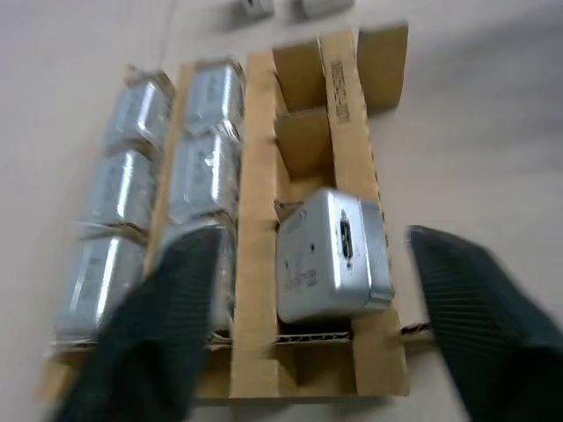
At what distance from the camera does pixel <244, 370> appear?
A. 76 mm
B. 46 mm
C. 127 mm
C
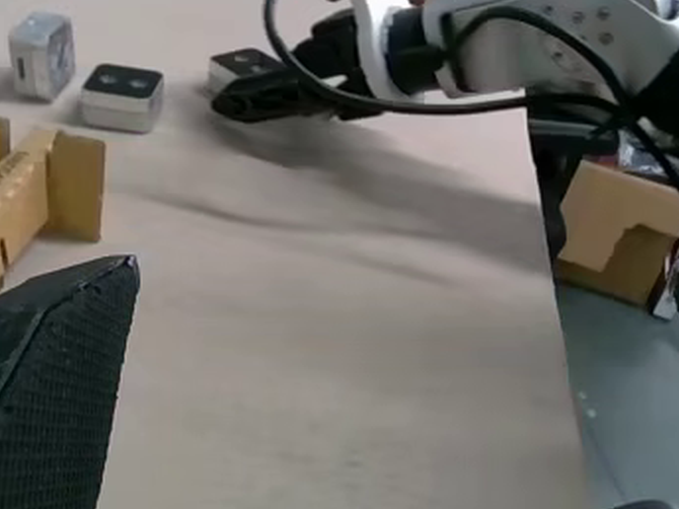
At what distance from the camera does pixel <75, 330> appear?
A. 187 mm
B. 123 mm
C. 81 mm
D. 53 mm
C
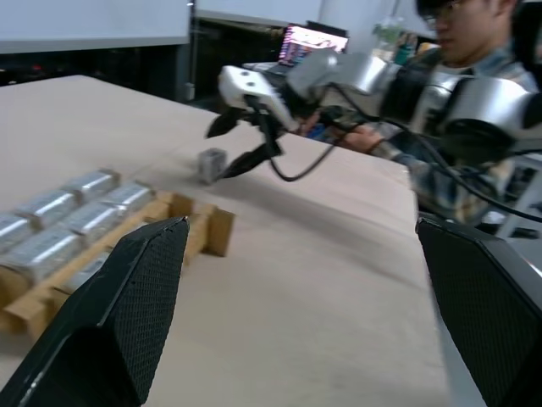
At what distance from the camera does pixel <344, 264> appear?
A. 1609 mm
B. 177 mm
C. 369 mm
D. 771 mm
C
